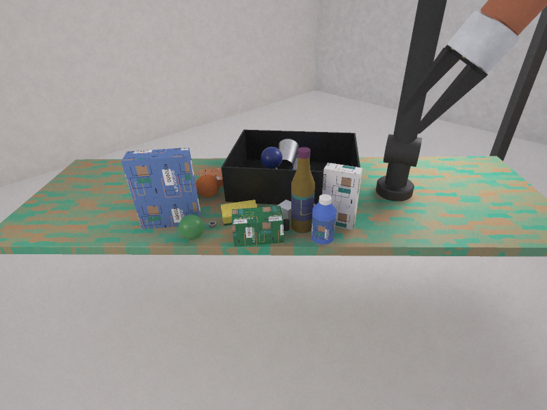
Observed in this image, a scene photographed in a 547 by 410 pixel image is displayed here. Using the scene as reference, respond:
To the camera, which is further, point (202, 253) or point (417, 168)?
point (417, 168)

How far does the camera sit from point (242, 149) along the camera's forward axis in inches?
47.42

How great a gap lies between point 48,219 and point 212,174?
0.51 meters

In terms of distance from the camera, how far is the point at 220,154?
2.84m

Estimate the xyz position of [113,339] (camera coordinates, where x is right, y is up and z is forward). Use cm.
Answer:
(-65.7, -55.5, 138.0)

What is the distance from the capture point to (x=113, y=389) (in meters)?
1.21

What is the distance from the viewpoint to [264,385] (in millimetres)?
1210

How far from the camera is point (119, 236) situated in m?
0.92

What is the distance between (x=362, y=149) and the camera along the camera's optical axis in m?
2.84

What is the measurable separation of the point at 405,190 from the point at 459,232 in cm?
19.2

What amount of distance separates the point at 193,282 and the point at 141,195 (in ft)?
2.81

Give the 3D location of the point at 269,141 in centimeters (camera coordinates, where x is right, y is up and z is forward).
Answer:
(-1.6, 23.2, 123.3)

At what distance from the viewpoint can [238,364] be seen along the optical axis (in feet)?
4.19

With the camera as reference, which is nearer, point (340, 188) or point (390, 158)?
point (340, 188)

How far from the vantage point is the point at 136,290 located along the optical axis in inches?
63.10

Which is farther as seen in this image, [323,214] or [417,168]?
[417,168]

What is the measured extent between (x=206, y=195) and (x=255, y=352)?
0.68 metres
